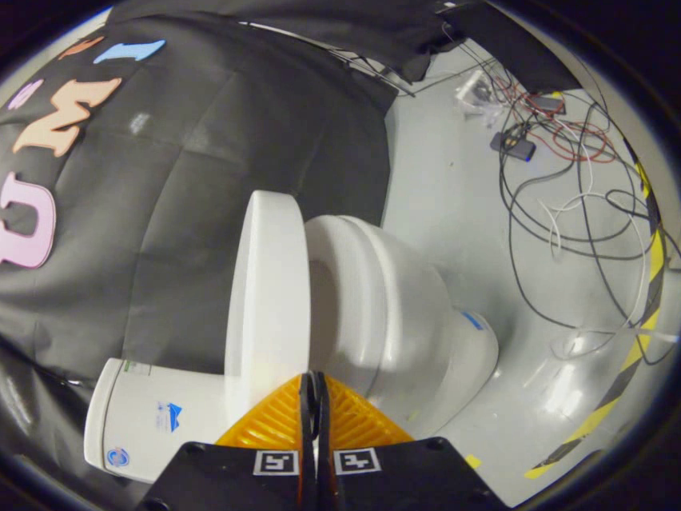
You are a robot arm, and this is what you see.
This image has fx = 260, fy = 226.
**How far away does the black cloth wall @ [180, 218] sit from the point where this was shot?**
Roughly 56.6 centimeters from the viewpoint.

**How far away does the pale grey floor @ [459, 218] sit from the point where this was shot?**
Roughly 59.5 centimeters from the viewpoint.

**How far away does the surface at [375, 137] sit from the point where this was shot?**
Roughly 83.6 centimeters from the viewpoint.

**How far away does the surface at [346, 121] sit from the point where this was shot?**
Roughly 76.4 centimeters from the viewpoint.

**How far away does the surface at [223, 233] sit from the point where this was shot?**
Roughly 62.0 centimeters from the viewpoint.

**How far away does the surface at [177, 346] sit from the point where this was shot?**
Roughly 58.2 centimeters from the viewpoint.

